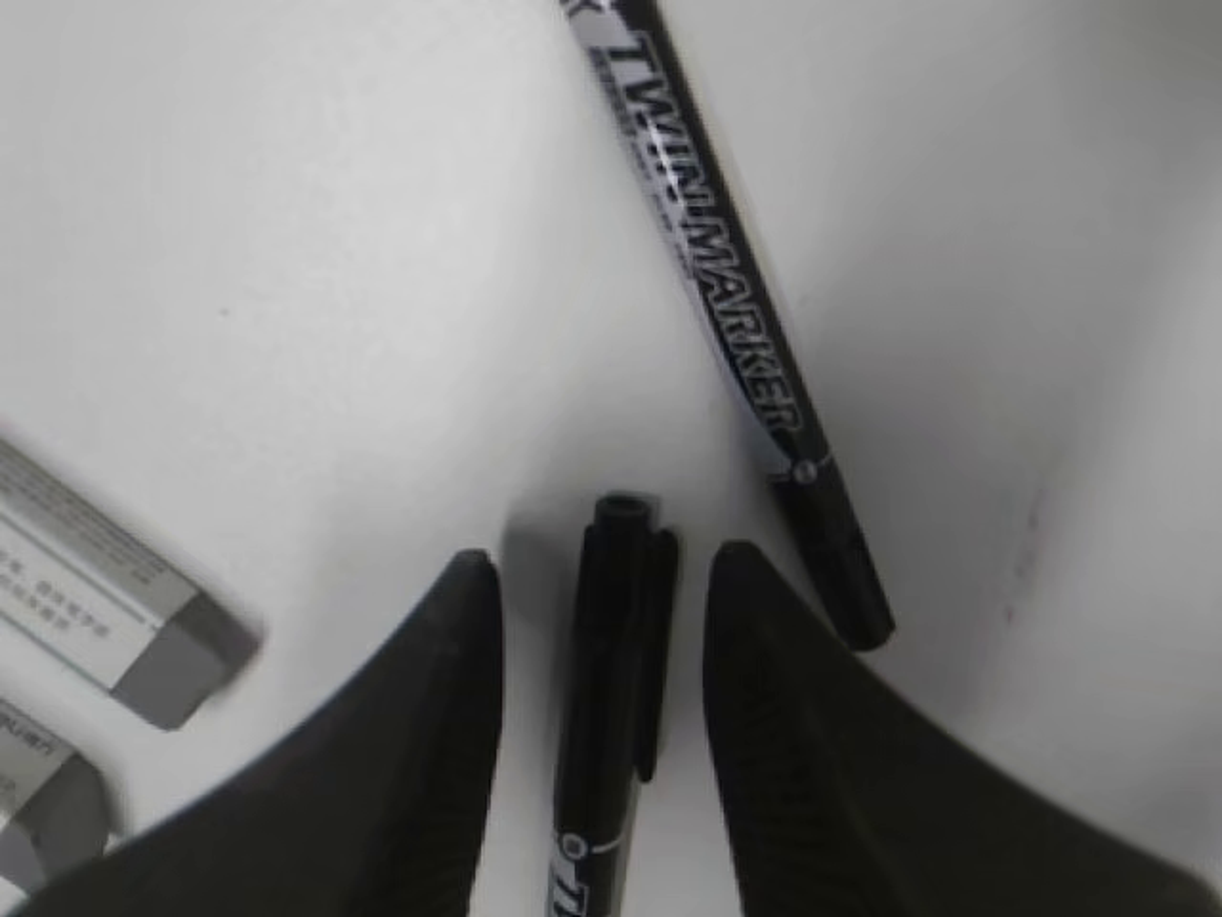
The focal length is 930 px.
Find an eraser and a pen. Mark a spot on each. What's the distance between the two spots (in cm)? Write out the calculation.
Eraser: at (86, 591), depth ≈ 12.4 cm
Pen: at (631, 562), depth ≈ 12.5 cm
Gap across the image ≈ 7.1 cm
Depth gap = 12.5 - 12.4 = 0.1 cm
Straight-line distance = √(gap across the image² + depth gap²) = √(7.1² + 0.1²) = 7.1 cm
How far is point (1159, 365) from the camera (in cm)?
12.4
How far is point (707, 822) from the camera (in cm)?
14.5
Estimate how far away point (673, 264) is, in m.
0.12
